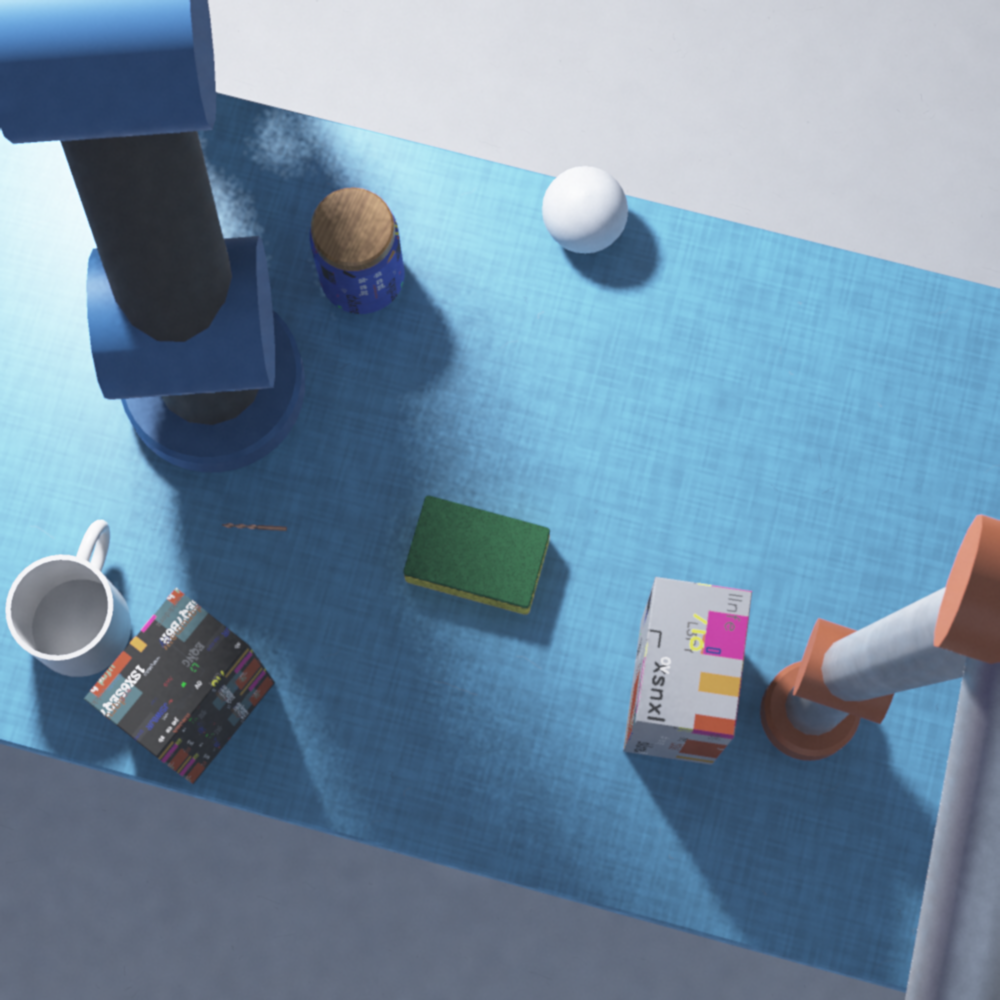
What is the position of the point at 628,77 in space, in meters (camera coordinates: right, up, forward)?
(0.149, 0.488, 2.396)

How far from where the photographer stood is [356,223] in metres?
1.532

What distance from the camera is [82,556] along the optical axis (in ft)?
4.967

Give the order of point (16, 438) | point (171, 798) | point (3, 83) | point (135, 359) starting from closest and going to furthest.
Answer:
point (3, 83) → point (135, 359) → point (16, 438) → point (171, 798)

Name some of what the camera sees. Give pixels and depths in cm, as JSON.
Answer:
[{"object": "ball", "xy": [585, 209], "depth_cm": 158.0}]

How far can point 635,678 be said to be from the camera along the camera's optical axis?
4.945ft

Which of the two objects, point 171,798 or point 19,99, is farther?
point 171,798

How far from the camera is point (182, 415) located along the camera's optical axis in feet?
5.119

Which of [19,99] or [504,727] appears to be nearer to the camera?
[19,99]

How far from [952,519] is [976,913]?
797 millimetres

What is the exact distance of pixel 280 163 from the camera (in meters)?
1.659

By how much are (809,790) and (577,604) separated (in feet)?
0.725

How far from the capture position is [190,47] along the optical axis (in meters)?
1.143

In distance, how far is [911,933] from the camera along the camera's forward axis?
1.511m

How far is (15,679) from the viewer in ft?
5.116

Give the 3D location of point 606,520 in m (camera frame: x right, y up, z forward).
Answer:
(0.082, -0.016, 1.587)

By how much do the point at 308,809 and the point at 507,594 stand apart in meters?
0.217

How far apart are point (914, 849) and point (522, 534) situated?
1.216ft
